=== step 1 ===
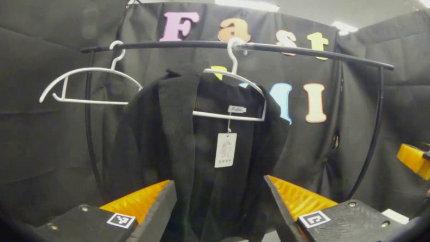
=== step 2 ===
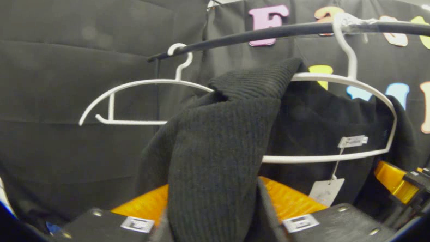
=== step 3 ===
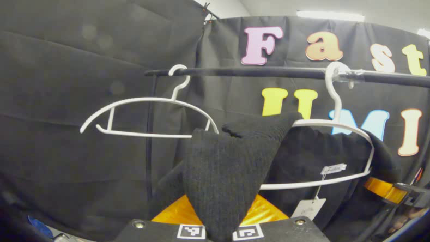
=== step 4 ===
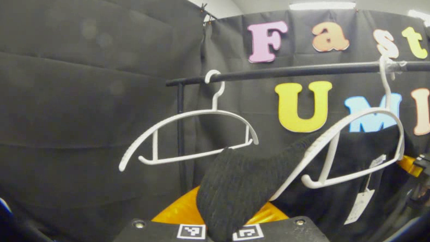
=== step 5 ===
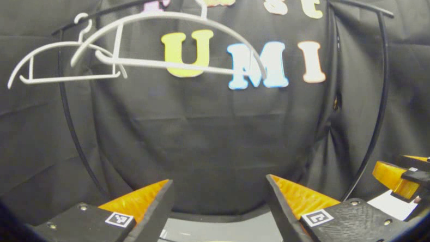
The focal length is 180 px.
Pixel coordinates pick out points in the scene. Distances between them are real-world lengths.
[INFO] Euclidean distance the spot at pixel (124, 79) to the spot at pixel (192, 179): 885 millimetres
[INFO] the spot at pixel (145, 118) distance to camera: 1038 millimetres
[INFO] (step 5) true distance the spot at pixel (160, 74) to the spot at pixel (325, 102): 1122 millimetres
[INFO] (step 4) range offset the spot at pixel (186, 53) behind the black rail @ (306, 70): 945 millimetres
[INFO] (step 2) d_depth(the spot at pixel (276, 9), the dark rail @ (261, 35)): 676 millimetres
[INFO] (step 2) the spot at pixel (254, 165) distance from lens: 90 millimetres
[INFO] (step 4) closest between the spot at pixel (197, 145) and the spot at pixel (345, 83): The spot at pixel (345, 83)
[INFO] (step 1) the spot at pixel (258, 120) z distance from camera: 446 millimetres
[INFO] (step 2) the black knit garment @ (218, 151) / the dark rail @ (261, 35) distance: 206 millimetres
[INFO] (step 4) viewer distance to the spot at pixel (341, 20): 673 millimetres
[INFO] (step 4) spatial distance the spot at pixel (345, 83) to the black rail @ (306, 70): 717 millimetres
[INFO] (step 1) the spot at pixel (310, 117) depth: 920 millimetres
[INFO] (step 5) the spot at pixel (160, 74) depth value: 946 millimetres
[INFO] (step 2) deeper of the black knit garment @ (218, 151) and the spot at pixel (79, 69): The spot at pixel (79, 69)
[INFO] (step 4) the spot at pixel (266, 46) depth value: 1007 millimetres
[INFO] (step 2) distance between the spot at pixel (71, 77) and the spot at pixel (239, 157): 881 millimetres
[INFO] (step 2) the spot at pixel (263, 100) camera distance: 94 millimetres
